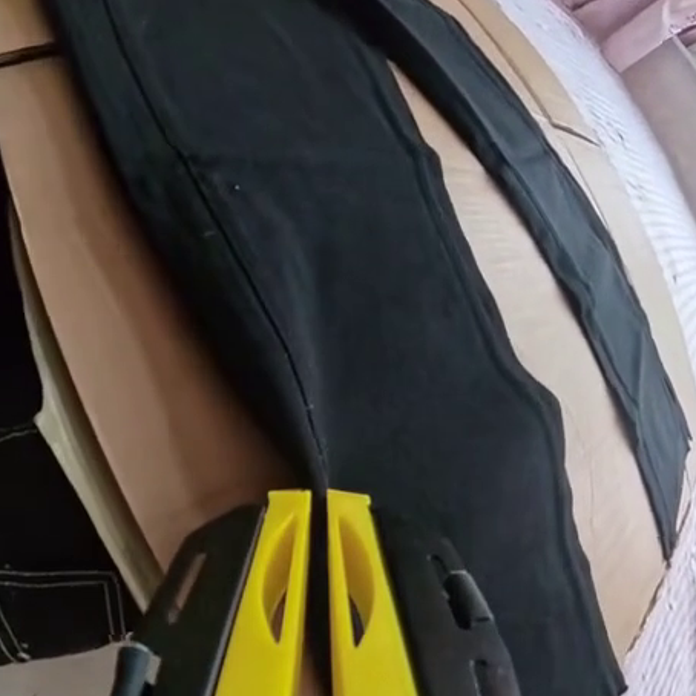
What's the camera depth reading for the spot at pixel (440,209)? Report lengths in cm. 33.1
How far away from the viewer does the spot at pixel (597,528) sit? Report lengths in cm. 36.1
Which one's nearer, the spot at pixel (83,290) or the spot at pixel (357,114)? spot at pixel (83,290)
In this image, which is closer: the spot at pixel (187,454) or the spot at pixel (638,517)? spot at pixel (187,454)
